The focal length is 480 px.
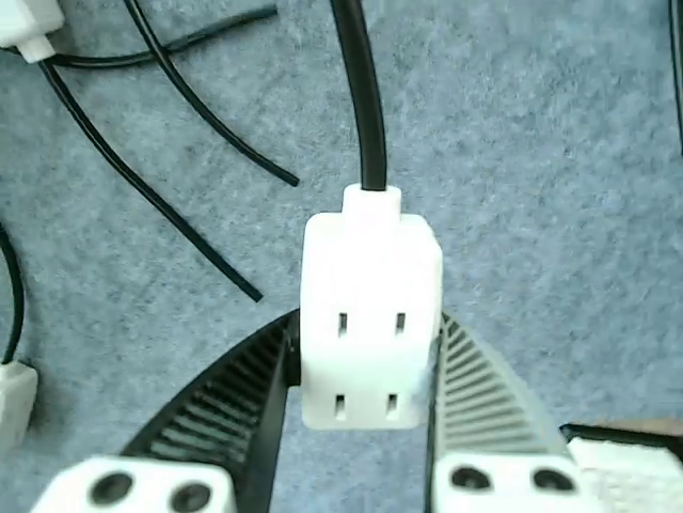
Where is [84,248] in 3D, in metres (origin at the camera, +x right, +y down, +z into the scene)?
(-0.122, -0.005, 0.229)

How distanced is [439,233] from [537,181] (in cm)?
4.6

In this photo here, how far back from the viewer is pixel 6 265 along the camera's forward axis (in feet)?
0.766

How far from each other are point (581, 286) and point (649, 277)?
2.9cm

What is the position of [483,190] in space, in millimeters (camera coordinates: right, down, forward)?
(60, -29, 206)

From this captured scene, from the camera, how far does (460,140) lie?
0.199 m

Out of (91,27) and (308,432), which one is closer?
(91,27)

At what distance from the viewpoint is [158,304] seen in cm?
23.8

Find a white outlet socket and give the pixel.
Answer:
(370, 268)

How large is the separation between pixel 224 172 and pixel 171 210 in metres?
0.031

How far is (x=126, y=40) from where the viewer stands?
19.2cm

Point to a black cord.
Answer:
[362, 97]

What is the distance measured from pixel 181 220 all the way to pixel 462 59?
0.137 m

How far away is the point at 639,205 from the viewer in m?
0.204

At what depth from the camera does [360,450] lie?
0.858 feet

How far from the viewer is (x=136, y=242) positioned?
226 millimetres

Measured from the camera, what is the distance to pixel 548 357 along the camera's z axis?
0.761ft
